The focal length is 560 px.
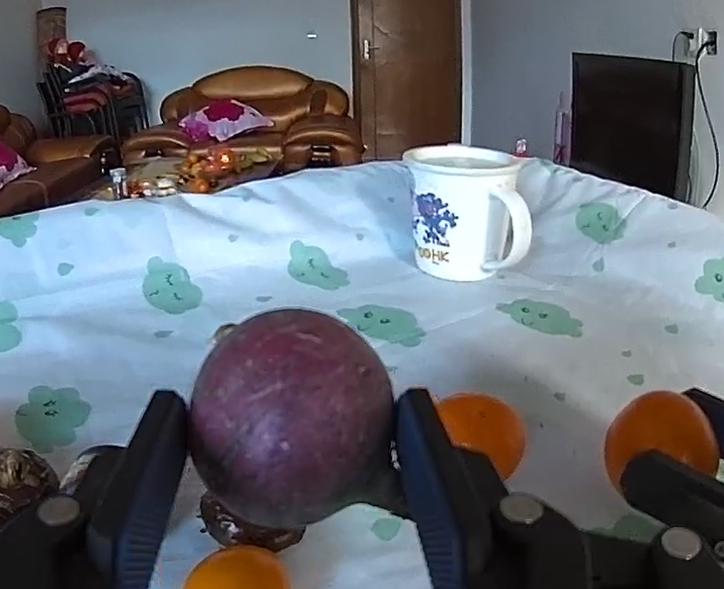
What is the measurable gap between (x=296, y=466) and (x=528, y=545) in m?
0.047

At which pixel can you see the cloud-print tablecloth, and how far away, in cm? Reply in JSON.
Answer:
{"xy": [125, 295], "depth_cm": 40.5}

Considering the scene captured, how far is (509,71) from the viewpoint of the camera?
3.349 meters

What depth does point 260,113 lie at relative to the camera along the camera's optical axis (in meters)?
3.524

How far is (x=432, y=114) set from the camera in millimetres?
4335

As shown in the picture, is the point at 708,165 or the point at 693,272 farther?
the point at 708,165

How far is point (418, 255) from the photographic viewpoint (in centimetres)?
47.4

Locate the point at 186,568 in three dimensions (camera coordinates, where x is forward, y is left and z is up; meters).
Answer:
(0.191, 0.065, -0.108)

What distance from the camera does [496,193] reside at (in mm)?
413

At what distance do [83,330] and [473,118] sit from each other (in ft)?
14.241

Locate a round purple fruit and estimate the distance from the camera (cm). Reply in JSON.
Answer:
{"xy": [292, 413], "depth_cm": 10.3}

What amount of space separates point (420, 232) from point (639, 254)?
0.191 m

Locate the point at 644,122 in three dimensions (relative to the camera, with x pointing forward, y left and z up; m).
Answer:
(1.468, -0.867, 0.496)

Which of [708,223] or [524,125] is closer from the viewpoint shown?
[708,223]

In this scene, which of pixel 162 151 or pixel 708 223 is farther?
pixel 162 151

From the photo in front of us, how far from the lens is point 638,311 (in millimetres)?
388

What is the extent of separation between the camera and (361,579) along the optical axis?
19.3cm

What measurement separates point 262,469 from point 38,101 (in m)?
4.720

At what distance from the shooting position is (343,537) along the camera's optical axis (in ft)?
0.696

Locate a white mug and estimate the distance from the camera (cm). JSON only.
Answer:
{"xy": [467, 208], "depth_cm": 42.3}
